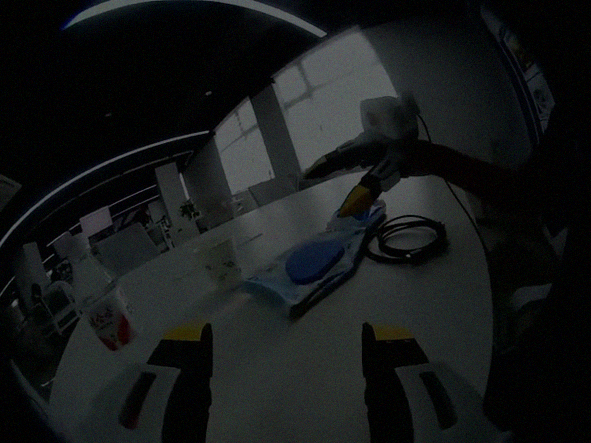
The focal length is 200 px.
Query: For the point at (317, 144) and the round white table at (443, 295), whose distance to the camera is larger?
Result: The point at (317, 144).
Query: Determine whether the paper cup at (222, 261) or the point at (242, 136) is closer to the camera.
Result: The paper cup at (222, 261).
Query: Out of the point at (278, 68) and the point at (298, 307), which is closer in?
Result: The point at (298, 307).
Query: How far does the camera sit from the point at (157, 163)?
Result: 4.50 m.
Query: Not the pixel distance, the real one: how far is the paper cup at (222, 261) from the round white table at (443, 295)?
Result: 0.30 m.
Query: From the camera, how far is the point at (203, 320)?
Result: 0.24 m.
